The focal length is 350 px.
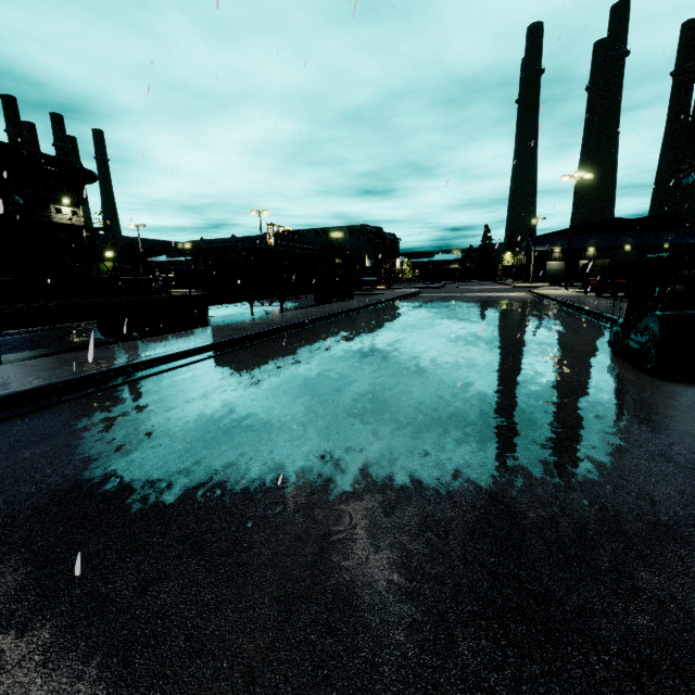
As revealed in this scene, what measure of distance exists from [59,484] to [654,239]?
234ft

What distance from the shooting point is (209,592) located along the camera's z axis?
7.20ft

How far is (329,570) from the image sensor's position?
2.34m

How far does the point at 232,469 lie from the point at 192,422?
5.18 feet

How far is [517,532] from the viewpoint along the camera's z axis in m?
2.63

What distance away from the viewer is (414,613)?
2025mm

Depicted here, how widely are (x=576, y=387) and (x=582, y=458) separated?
275 centimetres

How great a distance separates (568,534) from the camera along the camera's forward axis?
2600mm

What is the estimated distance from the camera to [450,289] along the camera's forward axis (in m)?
50.7

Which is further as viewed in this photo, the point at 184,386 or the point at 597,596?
the point at 184,386

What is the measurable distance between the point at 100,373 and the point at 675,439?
9.00 m

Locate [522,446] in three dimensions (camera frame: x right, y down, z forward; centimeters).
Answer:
(199, 113, 394)

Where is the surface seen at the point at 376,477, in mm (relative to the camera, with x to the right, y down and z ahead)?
(283, 1276, 3416)

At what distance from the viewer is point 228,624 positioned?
6.51 ft

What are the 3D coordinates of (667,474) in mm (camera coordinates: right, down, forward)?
(3075, 1217, 3342)

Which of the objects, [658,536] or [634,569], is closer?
[634,569]

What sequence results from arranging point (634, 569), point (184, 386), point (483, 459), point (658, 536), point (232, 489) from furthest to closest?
point (184, 386), point (483, 459), point (232, 489), point (658, 536), point (634, 569)

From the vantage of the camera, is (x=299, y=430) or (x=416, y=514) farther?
(x=299, y=430)

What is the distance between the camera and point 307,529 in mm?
2727

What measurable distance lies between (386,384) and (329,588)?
430 cm

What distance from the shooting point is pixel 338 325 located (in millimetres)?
14688

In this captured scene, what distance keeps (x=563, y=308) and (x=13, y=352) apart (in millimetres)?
24068

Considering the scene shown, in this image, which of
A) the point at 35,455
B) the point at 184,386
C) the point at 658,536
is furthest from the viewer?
the point at 184,386
